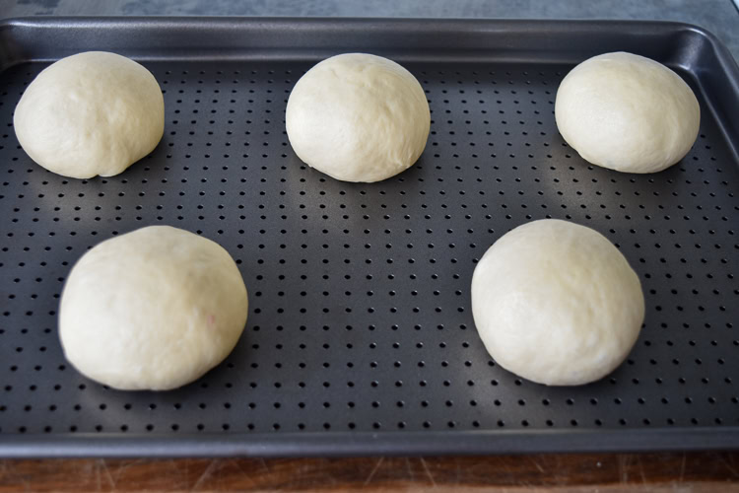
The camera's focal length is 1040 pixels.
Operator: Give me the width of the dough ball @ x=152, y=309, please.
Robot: The dough ball @ x=152, y=309 has a width of 0.089 metres.
